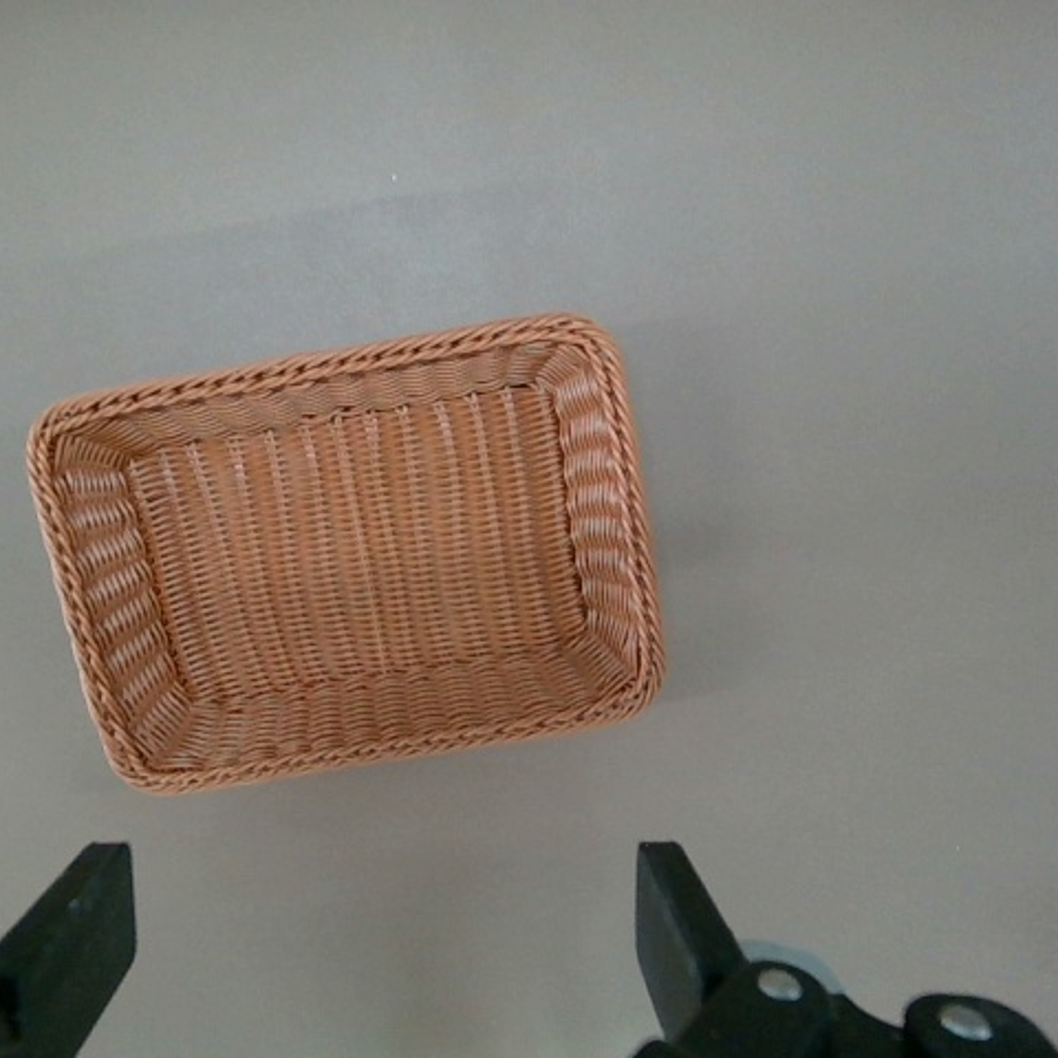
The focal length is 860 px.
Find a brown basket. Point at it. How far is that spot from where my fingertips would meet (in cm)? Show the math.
Where the fingertips would meet: pixel (387, 861), depth ≈ 16.4 cm
Brown basket: pixel (369, 552), depth ≈ 55.2 cm
Forward = object depth - fingertip depth = 55.2 - 16.4 = 38.8 cm
Right of the fingertips ≈ -3.6 cm
Down from the fingertips ≈ -5.4 cm
Straight-line distance = √(forward² + right² + down²) = √(38.8² + (-3.6)² + (-5.4)²) = 39.3 cm
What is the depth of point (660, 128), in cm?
51.4
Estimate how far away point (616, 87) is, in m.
0.51
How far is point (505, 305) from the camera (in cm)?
53.1
